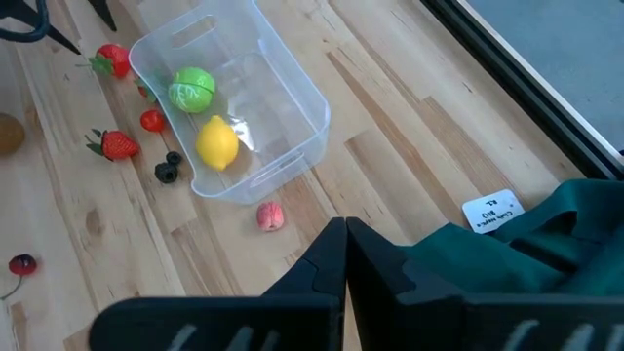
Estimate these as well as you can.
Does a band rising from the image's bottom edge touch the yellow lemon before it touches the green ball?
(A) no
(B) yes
(B)

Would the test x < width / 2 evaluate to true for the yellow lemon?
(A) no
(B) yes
(B)

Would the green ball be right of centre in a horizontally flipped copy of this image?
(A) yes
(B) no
(A)

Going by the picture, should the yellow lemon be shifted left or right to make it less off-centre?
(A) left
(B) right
(B)

